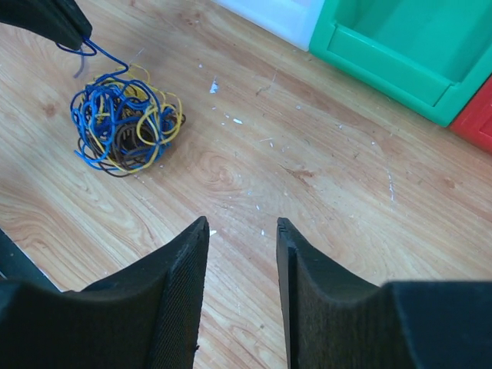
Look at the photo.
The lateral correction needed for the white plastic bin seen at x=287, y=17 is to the right.
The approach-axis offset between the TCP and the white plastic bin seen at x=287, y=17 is 7 in.
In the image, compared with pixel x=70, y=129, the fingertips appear lower.
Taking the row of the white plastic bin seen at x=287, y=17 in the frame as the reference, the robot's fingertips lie below it.
